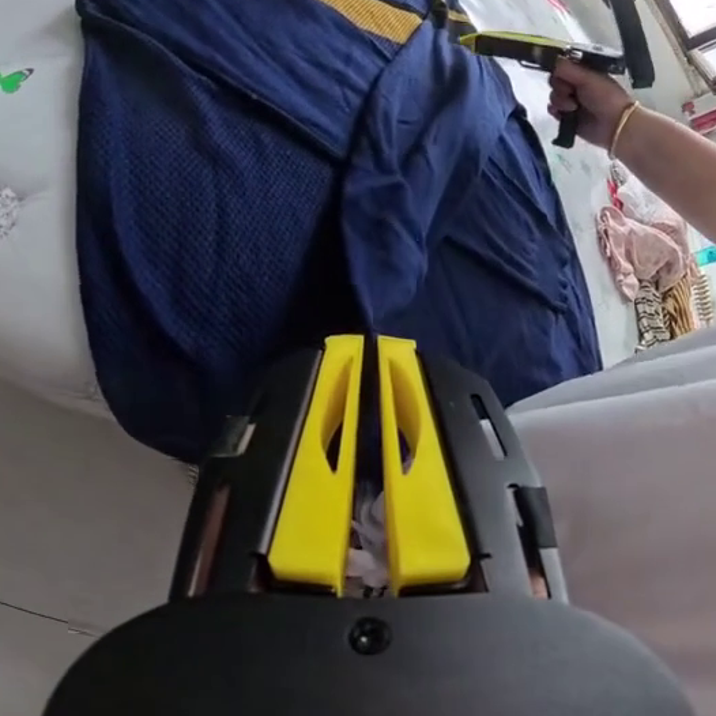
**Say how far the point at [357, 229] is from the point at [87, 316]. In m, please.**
0.164 meters

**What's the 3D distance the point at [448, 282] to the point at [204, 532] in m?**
0.254 meters

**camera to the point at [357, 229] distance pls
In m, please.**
0.237 meters

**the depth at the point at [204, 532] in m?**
0.067 meters

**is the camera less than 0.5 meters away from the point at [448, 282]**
yes

